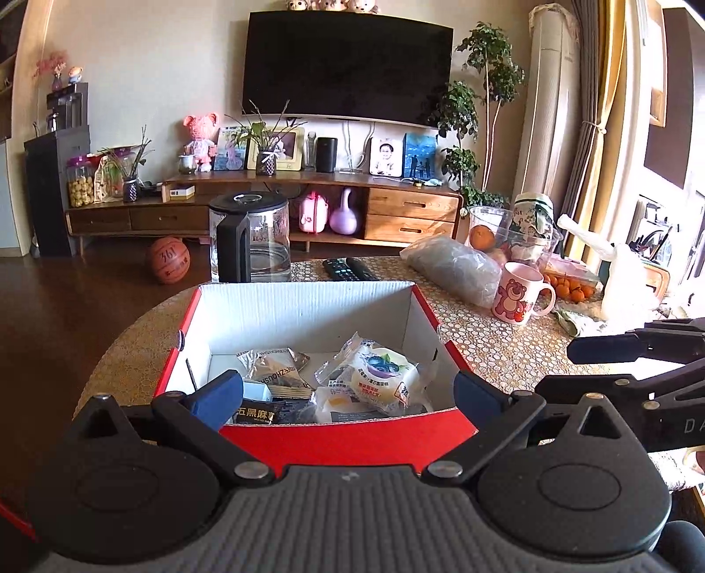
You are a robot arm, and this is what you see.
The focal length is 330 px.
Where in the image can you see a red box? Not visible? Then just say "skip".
(353, 437)
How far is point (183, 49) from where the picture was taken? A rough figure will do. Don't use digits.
one hundred forty-five centimetres
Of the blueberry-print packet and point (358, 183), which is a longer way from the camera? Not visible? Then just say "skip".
point (358, 183)
